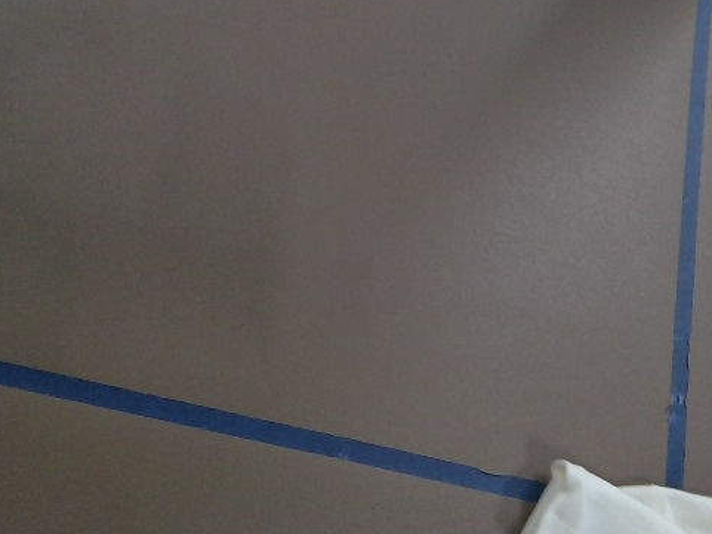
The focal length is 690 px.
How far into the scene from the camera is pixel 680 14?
41.9 cm

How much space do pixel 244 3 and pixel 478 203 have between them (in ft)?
0.54

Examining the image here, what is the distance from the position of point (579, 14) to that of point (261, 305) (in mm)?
256

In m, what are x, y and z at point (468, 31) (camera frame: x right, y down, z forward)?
(0.064, -0.133, 0.391)

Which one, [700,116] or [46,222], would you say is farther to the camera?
[700,116]

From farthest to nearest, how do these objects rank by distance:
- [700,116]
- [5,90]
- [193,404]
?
[700,116] > [5,90] > [193,404]

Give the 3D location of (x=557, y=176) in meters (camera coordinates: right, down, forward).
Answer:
(0.110, -0.049, 0.374)

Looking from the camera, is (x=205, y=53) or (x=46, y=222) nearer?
(x=46, y=222)

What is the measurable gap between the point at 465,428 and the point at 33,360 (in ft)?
0.65

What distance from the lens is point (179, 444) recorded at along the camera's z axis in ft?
1.01

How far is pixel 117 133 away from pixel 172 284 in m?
0.08

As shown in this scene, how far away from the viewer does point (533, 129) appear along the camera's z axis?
1.246 feet

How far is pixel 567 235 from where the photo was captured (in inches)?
14.34

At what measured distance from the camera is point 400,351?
333mm

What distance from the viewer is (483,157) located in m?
0.37

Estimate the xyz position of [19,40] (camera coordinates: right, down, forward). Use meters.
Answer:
(-0.167, -0.113, 0.348)

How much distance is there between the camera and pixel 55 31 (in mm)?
352

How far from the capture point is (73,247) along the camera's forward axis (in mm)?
324

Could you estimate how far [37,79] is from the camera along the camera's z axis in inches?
13.53

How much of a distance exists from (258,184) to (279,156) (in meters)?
0.02

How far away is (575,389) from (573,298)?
4.8 cm

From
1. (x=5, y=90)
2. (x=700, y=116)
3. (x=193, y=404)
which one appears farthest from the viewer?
(x=700, y=116)

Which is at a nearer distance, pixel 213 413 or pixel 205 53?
pixel 213 413
